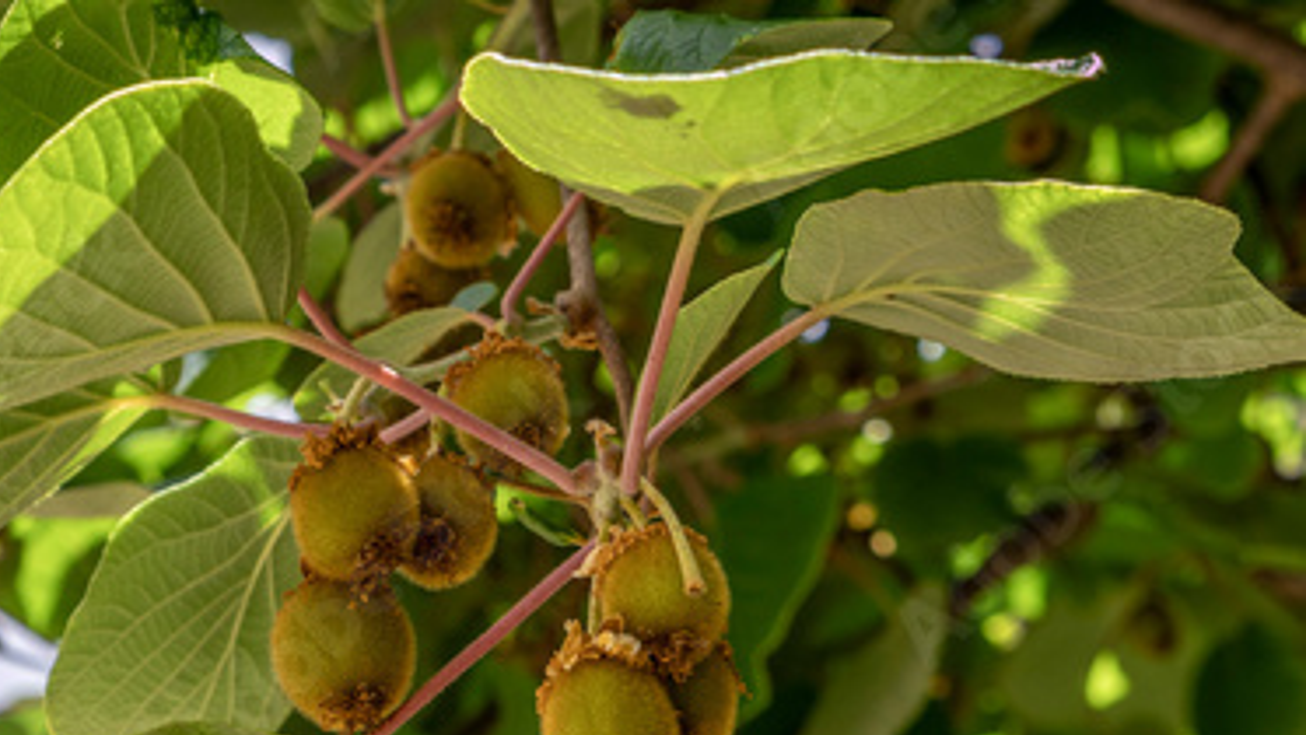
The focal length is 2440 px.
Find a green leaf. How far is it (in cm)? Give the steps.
Position in the image: (737, 124)
Endpoints: (498, 138), (1094, 68)
Apparent span = √((1094 − 498)² + (138 − 68)²) = 600 px
Actual span ≈ 11.2 cm
Depth = focal length × actual span / apparent span = 2440 × 11.2 / 600 = 45.5 cm
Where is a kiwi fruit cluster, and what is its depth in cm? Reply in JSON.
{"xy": [642, 680], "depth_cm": 50.2}
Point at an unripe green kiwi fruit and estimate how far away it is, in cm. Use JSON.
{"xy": [607, 729], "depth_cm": 49.8}
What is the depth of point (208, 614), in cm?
62.9
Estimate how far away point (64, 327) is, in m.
0.486
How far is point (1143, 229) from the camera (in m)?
0.473
